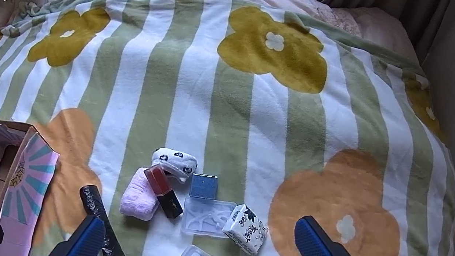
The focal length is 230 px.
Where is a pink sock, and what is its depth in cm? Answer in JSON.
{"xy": [138, 202], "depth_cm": 29.2}
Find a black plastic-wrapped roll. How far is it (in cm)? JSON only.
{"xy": [113, 255], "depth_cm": 26.1}
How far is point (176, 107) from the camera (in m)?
0.367
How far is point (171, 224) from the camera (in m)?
0.301
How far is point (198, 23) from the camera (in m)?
0.435
